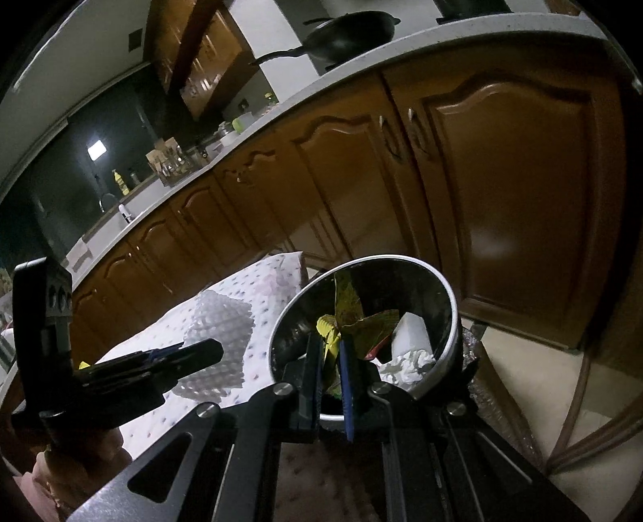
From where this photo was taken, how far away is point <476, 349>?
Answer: 416 millimeters
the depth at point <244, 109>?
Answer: 1685 millimeters
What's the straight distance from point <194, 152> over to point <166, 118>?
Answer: 605 millimeters
